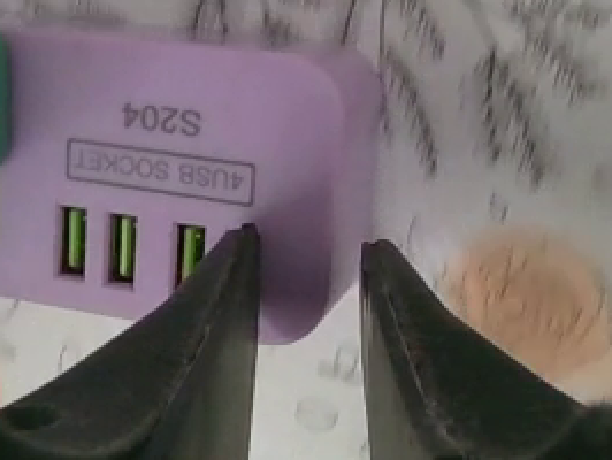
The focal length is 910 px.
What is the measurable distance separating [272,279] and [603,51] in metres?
0.070

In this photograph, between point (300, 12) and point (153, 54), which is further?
point (300, 12)

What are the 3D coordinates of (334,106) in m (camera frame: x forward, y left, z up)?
(0.139, -0.004, 0.019)

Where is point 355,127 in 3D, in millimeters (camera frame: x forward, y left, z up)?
(150, -8, 17)

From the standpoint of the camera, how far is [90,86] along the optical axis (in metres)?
0.148

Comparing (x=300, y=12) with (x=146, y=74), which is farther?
(x=300, y=12)

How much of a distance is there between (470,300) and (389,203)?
0.078ft

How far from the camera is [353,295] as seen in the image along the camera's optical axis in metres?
0.180

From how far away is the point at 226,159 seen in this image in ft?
0.478

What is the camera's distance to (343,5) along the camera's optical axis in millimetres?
167

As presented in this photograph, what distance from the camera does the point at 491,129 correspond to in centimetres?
16.5

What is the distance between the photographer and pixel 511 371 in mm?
91

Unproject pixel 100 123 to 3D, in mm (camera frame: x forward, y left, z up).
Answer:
(150, 34, 18)

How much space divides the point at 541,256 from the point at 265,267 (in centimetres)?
5.4

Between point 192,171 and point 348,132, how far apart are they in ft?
0.086

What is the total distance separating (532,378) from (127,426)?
0.130 feet

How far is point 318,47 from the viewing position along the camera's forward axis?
0.161 meters

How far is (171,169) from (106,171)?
0.012m

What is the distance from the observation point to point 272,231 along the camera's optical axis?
0.147m

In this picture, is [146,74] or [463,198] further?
[463,198]

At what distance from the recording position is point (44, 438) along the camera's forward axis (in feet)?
0.232
